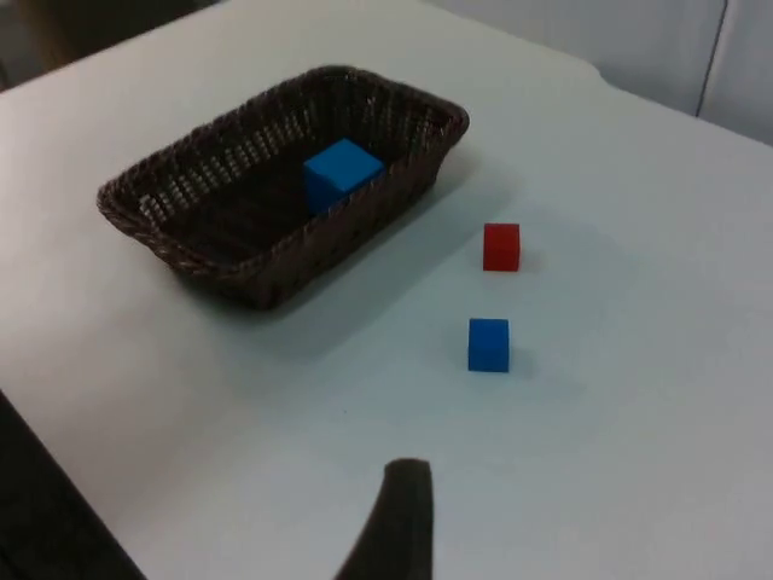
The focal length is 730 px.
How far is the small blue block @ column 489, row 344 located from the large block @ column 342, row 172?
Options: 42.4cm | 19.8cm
19.8cm

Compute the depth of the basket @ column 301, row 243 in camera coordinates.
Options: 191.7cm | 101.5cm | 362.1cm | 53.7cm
53.7cm

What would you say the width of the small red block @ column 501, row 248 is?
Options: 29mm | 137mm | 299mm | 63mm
29mm

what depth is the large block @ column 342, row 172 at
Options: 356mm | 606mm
606mm

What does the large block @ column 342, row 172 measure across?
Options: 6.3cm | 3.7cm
6.3cm

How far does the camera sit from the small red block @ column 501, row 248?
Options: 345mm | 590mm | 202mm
590mm

